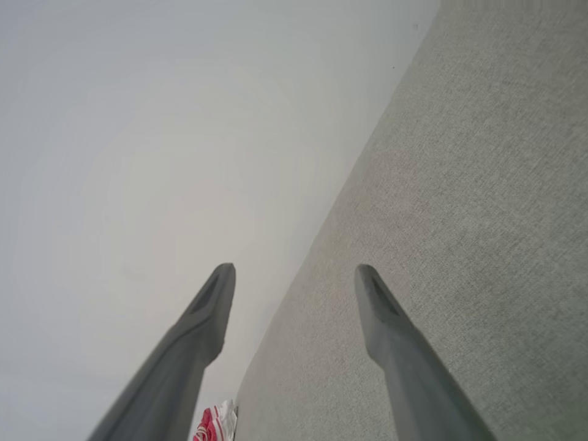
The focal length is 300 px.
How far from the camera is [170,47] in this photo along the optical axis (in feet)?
1.521

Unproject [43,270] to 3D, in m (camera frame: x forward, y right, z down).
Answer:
(0.660, -0.557, 0.111)

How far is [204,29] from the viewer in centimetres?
45.5

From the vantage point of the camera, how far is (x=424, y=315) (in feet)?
0.623

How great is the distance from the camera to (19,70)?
18.18 inches

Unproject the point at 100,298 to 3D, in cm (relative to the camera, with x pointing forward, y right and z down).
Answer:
(72.0, -46.2, 18.7)

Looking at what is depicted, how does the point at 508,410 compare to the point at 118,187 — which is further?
the point at 118,187

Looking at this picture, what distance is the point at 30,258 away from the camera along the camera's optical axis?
0.641 meters

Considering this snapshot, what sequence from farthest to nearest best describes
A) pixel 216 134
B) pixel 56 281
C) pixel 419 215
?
pixel 56 281 → pixel 216 134 → pixel 419 215

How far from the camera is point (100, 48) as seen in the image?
17.94 inches

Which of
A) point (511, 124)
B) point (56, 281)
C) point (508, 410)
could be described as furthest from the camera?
point (56, 281)

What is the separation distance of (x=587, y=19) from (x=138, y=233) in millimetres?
695

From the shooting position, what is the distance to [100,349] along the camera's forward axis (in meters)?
0.819

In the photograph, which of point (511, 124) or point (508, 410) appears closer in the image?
point (508, 410)

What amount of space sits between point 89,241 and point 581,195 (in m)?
0.754

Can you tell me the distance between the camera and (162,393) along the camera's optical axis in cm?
6.4

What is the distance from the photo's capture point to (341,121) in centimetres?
54.3

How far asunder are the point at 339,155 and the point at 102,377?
3.070 feet

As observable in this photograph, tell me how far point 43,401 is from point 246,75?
1141 mm

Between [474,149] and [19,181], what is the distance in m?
0.726

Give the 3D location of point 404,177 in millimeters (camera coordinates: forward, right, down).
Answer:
(256, 93, -36)

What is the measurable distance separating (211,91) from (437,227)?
439mm
